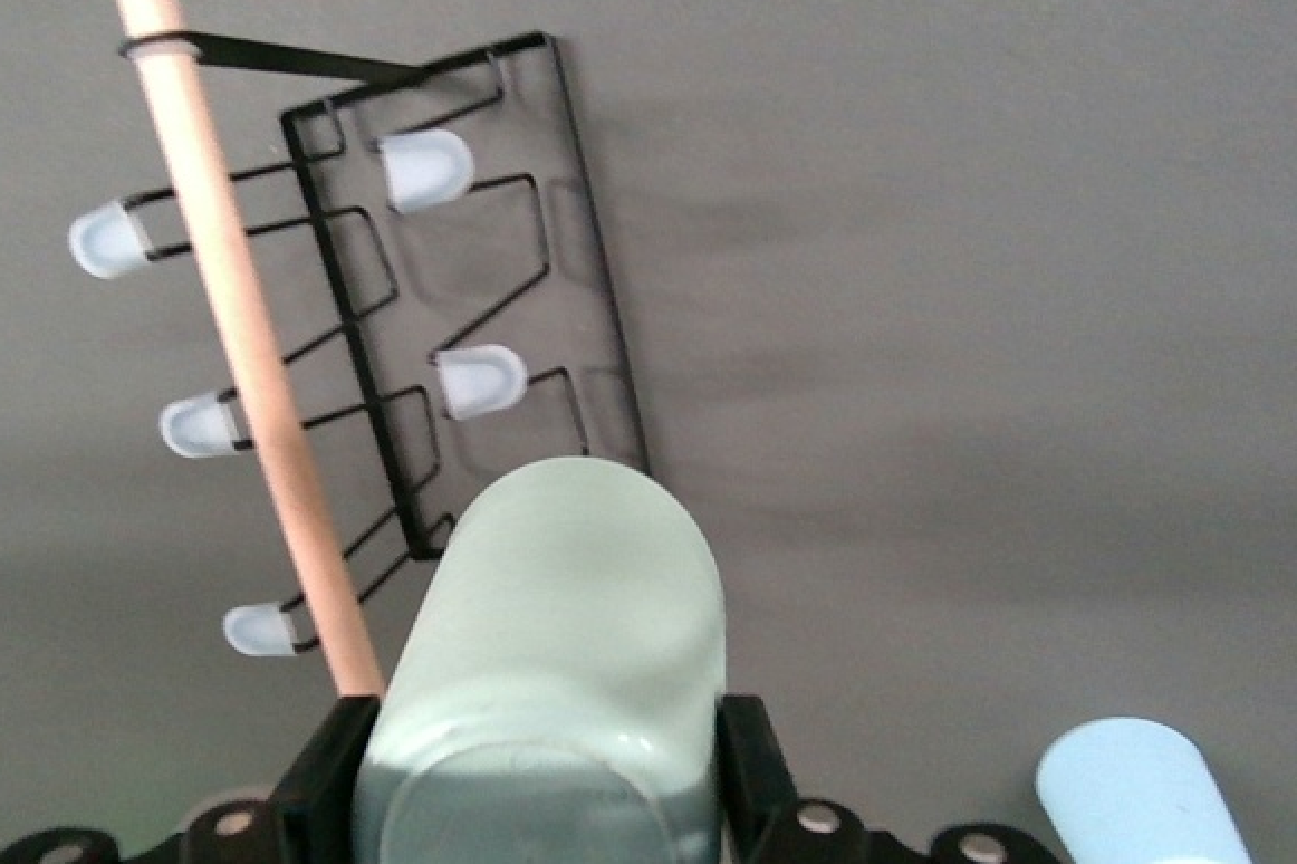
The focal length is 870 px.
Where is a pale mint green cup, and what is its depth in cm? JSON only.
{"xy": [550, 720], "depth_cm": 11.7}
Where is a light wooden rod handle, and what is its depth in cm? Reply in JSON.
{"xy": [248, 327], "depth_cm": 24.1}
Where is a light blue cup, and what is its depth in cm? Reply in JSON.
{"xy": [1155, 845], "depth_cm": 35.2}
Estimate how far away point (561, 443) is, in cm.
42.2
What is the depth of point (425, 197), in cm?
24.3
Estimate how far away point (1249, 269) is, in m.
0.34
